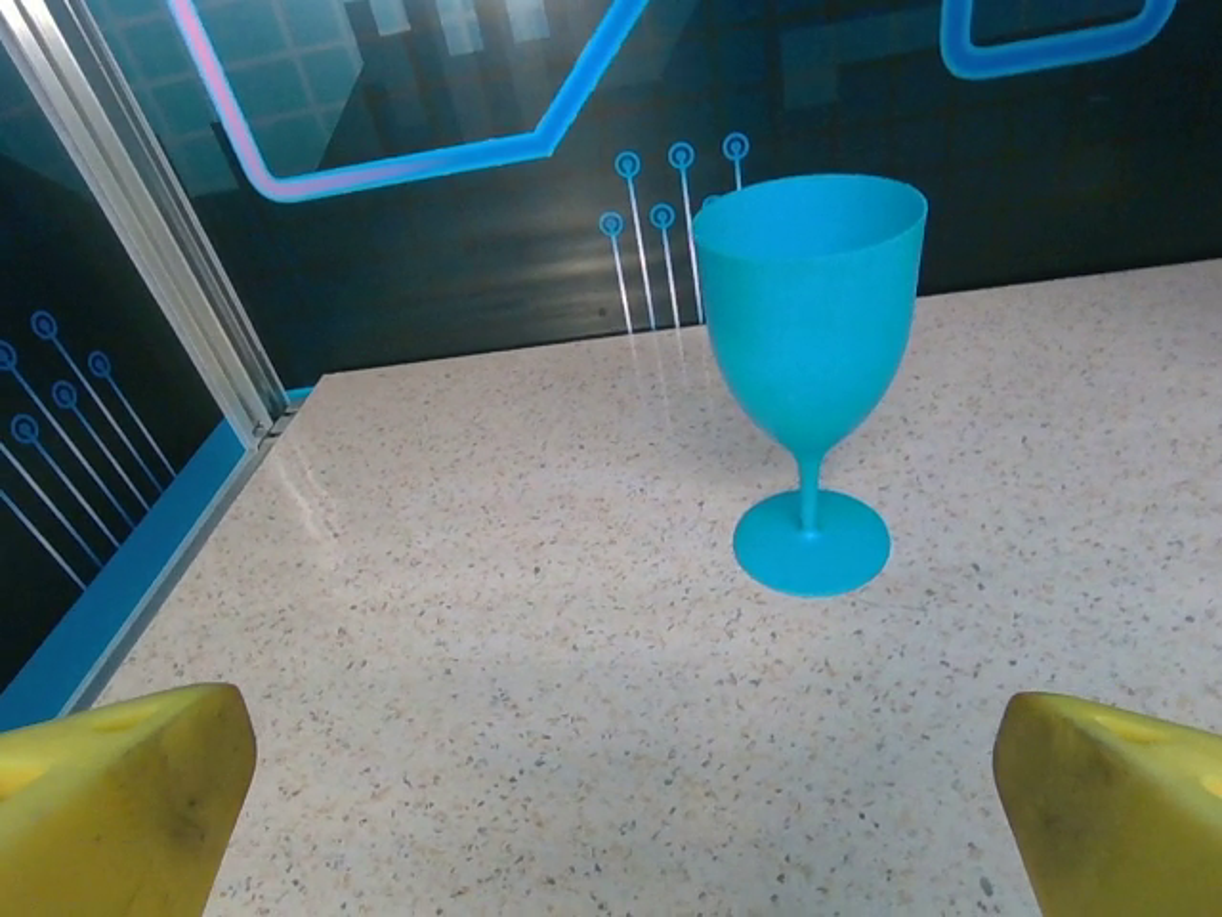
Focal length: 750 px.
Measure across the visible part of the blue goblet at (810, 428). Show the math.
Actual size ≈ 18.4 cm
Endpoints: (810, 176), (810, 597)
Apparent size = 597 - 176 = 421 px
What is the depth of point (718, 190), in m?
0.516
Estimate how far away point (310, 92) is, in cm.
49.8
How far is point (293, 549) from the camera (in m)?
0.441
